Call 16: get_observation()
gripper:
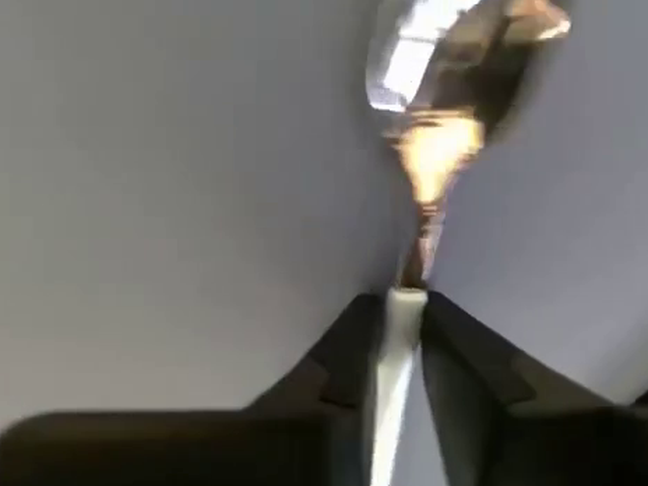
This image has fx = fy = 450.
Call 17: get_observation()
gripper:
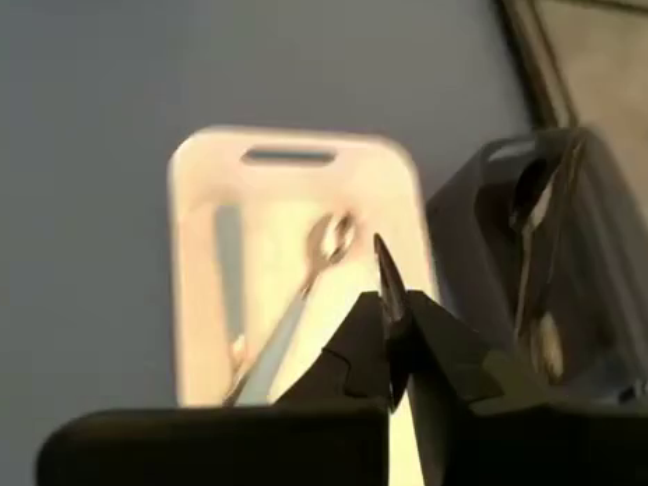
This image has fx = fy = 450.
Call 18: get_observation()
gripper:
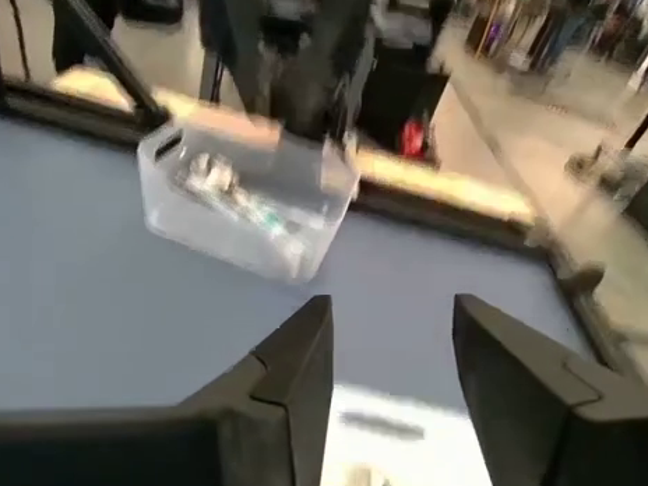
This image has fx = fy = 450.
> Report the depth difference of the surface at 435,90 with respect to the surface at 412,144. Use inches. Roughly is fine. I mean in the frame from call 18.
14 inches
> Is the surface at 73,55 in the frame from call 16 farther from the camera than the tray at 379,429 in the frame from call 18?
no
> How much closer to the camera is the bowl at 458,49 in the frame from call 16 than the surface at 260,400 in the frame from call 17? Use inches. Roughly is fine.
8 inches
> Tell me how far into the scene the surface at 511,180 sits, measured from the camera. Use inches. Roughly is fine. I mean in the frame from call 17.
14 inches
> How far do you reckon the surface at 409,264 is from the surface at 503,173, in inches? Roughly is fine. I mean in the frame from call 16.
1 inch
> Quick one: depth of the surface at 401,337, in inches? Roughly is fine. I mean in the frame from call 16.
4 inches
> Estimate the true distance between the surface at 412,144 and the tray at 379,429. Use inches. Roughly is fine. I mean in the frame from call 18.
75 inches
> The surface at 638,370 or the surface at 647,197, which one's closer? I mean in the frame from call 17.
the surface at 638,370
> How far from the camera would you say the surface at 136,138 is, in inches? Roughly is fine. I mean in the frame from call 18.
21 inches
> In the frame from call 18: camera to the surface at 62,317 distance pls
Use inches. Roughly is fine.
14 inches
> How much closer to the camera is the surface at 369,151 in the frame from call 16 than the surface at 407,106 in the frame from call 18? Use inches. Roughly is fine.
89 inches
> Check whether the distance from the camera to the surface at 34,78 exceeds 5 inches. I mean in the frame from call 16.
no
